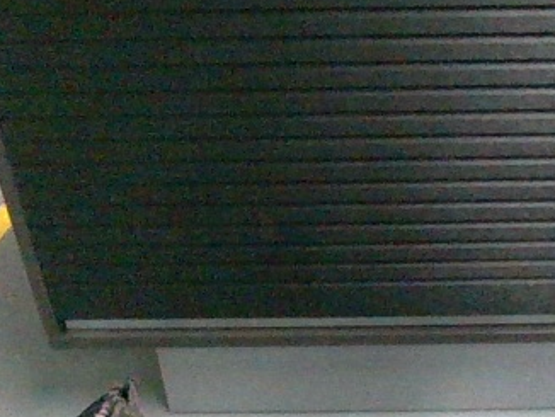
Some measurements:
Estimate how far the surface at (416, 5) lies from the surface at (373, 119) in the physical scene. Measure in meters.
0.103 meters
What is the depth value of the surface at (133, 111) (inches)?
24.6 inches
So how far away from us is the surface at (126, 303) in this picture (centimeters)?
72.7 centimeters
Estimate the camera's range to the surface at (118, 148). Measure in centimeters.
64.4 centimeters
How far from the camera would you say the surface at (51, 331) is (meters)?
0.754 meters
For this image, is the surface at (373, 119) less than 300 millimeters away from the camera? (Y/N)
N
